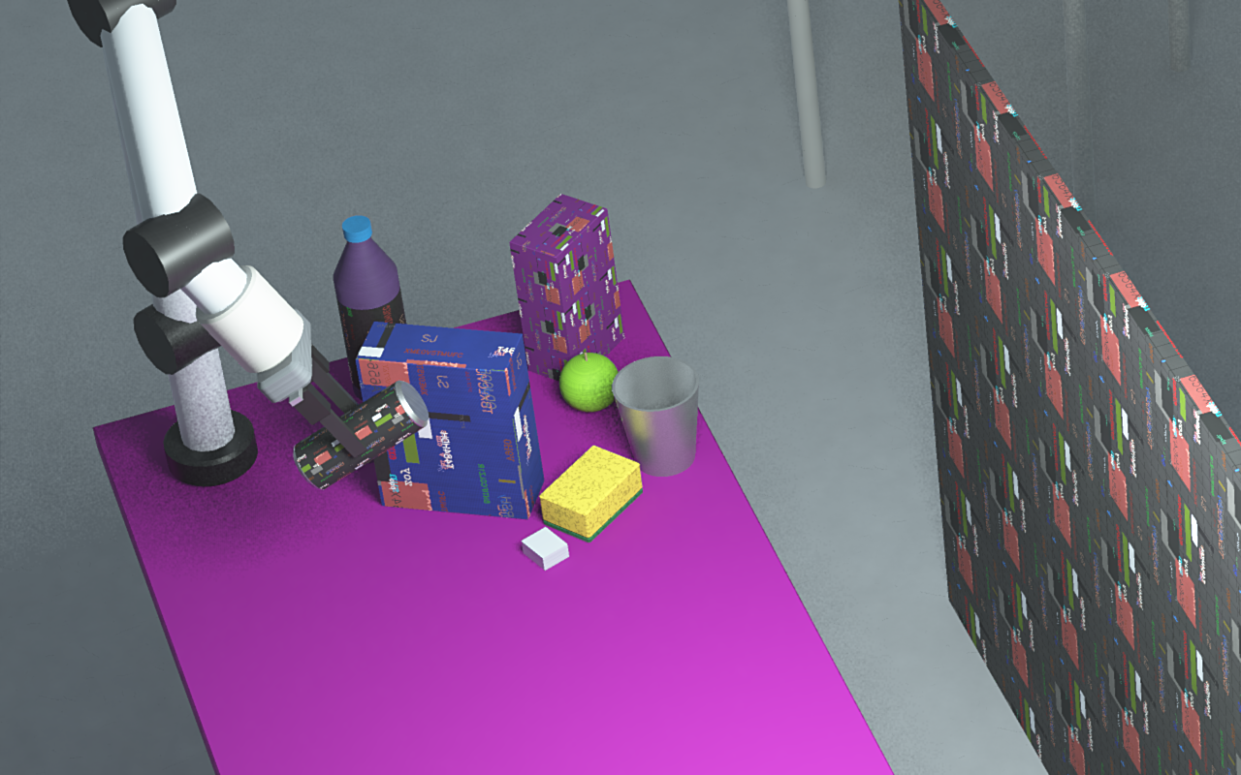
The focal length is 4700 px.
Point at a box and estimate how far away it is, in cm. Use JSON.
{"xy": [566, 285], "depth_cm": 491.8}
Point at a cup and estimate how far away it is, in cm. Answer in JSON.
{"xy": [659, 413], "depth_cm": 479.2}
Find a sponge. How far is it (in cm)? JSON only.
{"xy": [591, 494], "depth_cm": 478.9}
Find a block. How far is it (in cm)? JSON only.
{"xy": [545, 548], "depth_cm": 476.7}
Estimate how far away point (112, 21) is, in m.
4.54
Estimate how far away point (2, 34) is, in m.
6.73
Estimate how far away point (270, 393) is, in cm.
455.0
